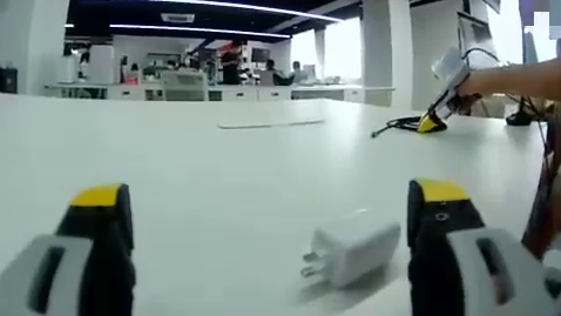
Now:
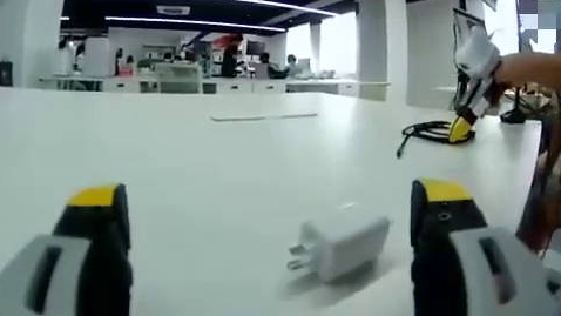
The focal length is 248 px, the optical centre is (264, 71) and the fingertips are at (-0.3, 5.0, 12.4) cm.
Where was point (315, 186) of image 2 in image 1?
[323, 193]
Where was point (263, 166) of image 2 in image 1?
[272, 173]
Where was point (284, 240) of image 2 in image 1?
[294, 246]
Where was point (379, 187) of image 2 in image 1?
[386, 192]
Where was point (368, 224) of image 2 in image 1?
[379, 230]
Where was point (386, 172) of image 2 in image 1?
[393, 177]
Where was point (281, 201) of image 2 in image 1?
[290, 208]
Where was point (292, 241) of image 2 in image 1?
[305, 248]
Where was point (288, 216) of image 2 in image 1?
[297, 224]
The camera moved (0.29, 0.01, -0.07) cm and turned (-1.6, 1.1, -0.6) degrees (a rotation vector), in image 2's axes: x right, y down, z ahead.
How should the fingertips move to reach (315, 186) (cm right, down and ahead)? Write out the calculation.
Match in image 1: (323, 193)
Lens distortion: too large to triangulate
Depth ≈ 24.5 cm
Right of the camera ≈ 5.5 cm
Down from the camera ≈ 12.5 cm
From the fingertips = (right, down, depth) - fingertips = (5.5, 12.5, 24.5) - (-0.3, 5.0, 12.4) = (5.8, 7.5, 12.1) cm
Between the fingers? no
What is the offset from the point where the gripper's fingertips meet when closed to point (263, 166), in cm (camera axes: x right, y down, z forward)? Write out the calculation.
Match in image 1: (272, 173)
Lens distortion: small
Without the rotation = (272, 173) rotated by (1.6, -1.1, 0.6) degrees = (266, 165)
Shift in x = 266 - 263 = 3 px, too small to triangulate
Depth ≈ 30.5 cm
Right of the camera ≈ -0.2 cm
Down from the camera ≈ 12.3 cm
From the fingertips = (right, down, depth) - fingertips = (-0.2, 12.3, 30.5) - (-0.3, 5.0, 12.4) = (0.1, 7.3, 18.1) cm
Between the fingers? no
